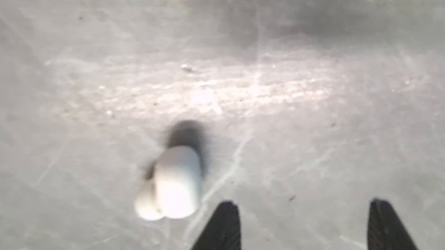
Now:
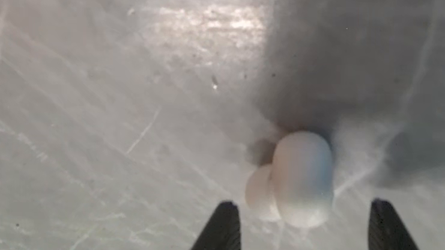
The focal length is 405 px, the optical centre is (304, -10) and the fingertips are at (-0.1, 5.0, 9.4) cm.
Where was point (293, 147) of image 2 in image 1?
[172, 160]
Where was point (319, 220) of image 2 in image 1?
[196, 224]
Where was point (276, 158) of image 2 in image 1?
[158, 173]
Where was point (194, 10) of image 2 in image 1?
[96, 59]
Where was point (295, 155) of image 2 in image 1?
[174, 167]
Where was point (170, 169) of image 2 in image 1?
[73, 195]
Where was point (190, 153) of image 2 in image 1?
[90, 178]
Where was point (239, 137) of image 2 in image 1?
[131, 158]
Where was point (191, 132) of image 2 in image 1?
[92, 158]
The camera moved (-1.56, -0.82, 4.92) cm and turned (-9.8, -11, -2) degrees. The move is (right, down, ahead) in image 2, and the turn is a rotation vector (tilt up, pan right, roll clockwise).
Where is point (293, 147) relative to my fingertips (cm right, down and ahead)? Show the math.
In image 1: (172, 160)
Lens distortion: small
With the camera's turn undone = (172, 160) rotated by (9.8, 11, 2) degrees = (254, 75)
Disparity in y = 75 - 147 = -72 px
Pixels from centre = 75 - (-10) = 85 px
Depth = (focal length * move down - pixels from centre * move ahead) / disparity = (405 * (-0.82) - 85 * 4.92) / (-72) = (-332.1 - 418.2) / (-72) = -750.3 / (-72) = 10.4 cm
Right of the camera ≈ -0.3 cm
Down from the camera ≈ 3.8 cm
Offset = (right, down, depth) - fingertips = (-0.3, 3.8, 10.4) - (-0.1, 5.0, 9.4) = (-0.2, -1.2, 1.0) cm
If I closed now, would that point be between the fingertips? maybe
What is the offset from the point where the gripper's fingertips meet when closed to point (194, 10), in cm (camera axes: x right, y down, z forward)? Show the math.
In image 1: (96, 59)
Lens distortion: small, but non-square pixels can throw off triangulation
Depth by eye ≈ 8.8 cm
Right of the camera = (x - centre x) * depth / focal length = (194 - 304) * 8.8 / 405 = -2.4 cm
Down from the camera = (y - centre y) * depth / focal length = (10 - (-10)) * 8.8 / 405 = 0.4 cm
Offset = (right, down, depth) - fingertips = (-2.4, 0.4, 8.8) - (-0.1, 5.0, 9.4) = (-2.3, -4.6, -0.6) cm
If I closed now, would that point be between the fingertips? no
